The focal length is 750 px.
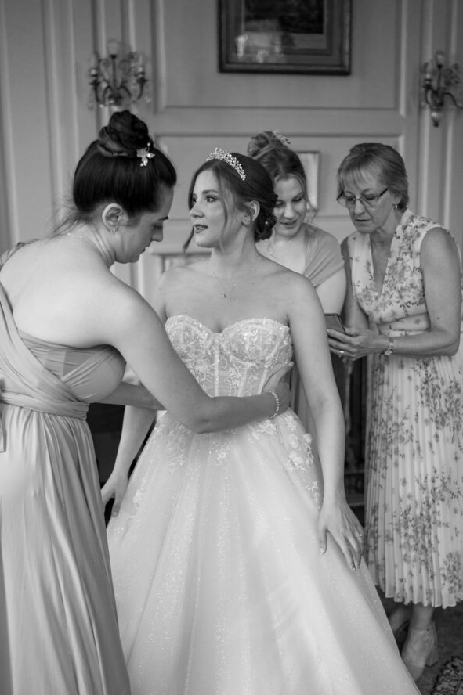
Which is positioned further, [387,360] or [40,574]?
[387,360]

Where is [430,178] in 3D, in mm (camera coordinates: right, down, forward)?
(1238, -1056, 4625)

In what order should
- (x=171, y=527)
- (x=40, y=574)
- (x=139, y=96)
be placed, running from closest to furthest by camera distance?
1. (x=40, y=574)
2. (x=171, y=527)
3. (x=139, y=96)

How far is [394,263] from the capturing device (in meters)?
2.41

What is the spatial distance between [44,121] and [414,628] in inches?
122

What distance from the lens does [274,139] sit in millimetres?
2645

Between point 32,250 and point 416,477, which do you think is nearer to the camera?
point 32,250

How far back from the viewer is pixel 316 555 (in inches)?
71.7

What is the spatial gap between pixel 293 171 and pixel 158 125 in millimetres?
1853

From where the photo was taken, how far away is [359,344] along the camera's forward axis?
2.29 metres

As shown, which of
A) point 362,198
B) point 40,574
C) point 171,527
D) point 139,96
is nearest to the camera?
point 40,574

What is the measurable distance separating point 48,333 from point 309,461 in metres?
0.90

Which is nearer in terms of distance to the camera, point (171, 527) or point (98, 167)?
point (98, 167)

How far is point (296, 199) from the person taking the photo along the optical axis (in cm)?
258

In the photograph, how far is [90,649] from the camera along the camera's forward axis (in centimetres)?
143

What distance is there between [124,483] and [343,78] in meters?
3.15

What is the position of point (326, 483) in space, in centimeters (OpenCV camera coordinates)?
(24, 34, 189)

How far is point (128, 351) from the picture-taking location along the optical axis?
54.4 inches

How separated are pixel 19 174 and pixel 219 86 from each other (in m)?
1.23

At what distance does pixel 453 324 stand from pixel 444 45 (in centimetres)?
283

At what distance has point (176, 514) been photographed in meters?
1.96

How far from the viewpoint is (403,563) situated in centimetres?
247

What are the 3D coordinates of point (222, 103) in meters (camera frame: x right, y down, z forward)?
(-0.05, -1.40, 4.24)
